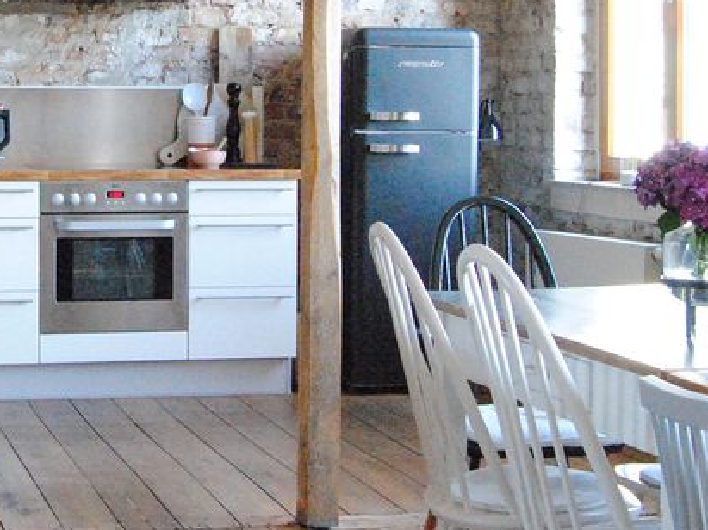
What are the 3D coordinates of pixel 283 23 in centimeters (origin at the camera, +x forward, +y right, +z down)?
(766, -34, -116)

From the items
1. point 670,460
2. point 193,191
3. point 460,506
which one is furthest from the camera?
point 193,191

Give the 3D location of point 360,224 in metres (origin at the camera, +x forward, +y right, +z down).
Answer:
(7.22, 0.02, -0.18)

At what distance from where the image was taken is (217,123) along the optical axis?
7.45 m

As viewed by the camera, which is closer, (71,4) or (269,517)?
(269,517)

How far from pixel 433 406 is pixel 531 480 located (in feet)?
1.45

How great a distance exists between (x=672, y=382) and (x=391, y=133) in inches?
169

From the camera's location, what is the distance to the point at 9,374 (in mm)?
6704

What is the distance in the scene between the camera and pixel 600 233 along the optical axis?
23.2 ft

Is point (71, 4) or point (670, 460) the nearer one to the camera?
point (670, 460)

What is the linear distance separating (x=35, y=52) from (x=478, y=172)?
7.20ft

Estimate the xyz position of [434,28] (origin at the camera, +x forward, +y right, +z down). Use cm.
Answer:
(766, 37, -111)

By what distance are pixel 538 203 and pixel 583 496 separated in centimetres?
421

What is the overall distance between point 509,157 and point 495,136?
0.19 m

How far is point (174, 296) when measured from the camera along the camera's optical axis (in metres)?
6.83

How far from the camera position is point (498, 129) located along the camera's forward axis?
781 cm

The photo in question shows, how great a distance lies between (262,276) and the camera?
274 inches

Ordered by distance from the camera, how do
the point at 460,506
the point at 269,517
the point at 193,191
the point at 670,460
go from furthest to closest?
the point at 193,191
the point at 269,517
the point at 460,506
the point at 670,460

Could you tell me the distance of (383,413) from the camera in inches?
266

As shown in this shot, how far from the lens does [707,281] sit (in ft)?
11.4

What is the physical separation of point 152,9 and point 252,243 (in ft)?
4.26

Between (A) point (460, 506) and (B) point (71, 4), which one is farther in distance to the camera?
(B) point (71, 4)

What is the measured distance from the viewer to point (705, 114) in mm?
6643
